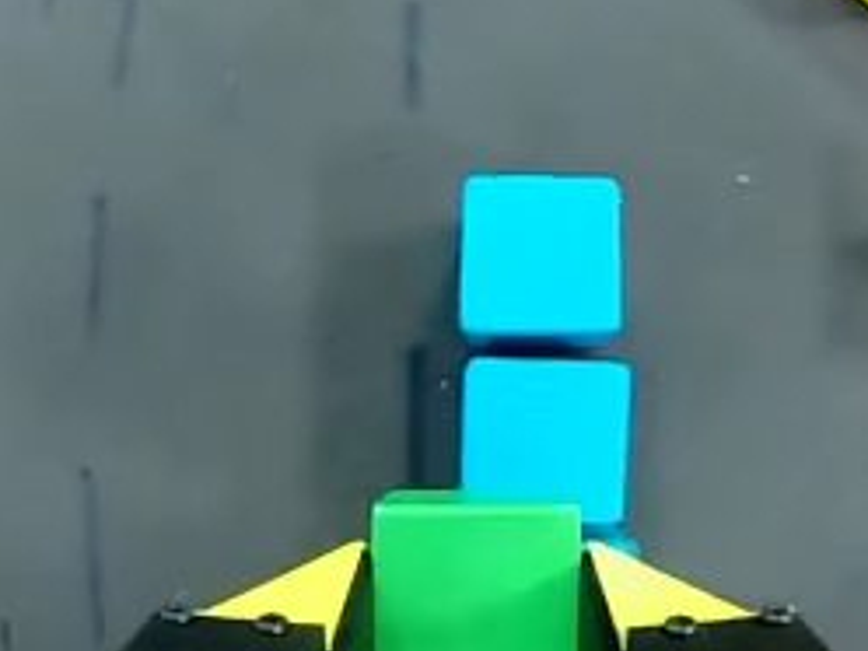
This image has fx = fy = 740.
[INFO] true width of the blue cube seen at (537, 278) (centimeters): 3
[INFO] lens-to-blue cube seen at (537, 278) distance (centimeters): 14
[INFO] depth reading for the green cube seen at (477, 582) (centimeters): 10
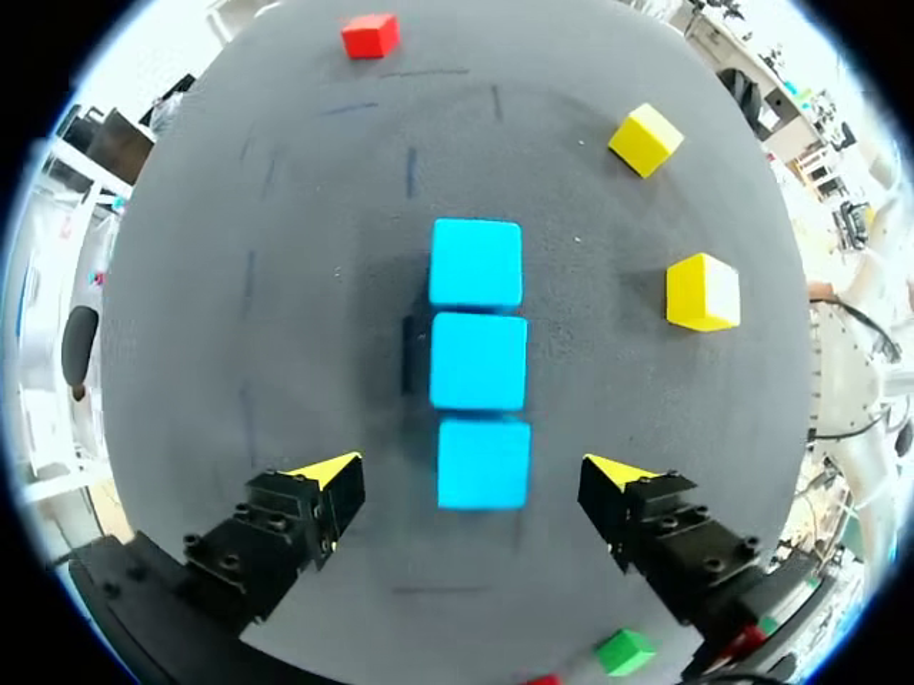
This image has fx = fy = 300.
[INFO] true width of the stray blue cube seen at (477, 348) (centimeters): 3
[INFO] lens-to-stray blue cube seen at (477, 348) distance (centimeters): 10
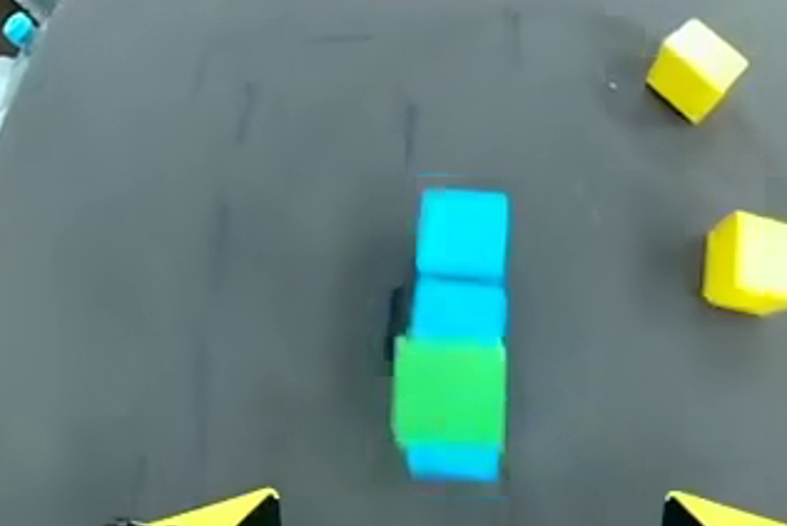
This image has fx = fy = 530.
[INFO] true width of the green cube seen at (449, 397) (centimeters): 3
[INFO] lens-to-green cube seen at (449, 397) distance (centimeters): 15
